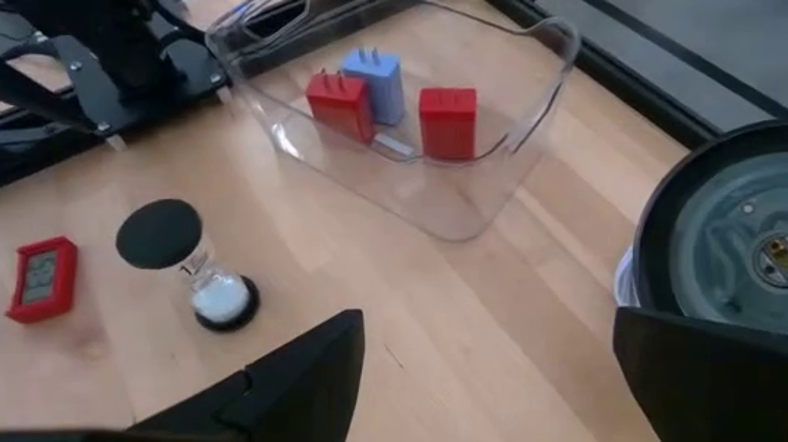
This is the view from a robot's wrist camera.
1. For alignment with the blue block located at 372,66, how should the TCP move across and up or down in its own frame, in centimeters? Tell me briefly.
Slide 7.9 centimetres left and 6.2 centimetres up.
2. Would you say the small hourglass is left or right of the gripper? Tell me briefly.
Left, judging by the image.
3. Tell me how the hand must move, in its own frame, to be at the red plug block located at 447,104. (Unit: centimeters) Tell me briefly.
I'd say 1.5 centimetres left, 3.3 centimetres up and 29.8 centimetres forward.
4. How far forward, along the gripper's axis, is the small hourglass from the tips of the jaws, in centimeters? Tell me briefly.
Estimated 15.7 centimetres.
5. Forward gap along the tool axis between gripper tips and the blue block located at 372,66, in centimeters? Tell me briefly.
33.8 centimetres along the approach axis.
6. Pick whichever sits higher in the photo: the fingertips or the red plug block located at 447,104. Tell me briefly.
In the photo, the red plug block located at 447,104 appears higher than the fingertips.
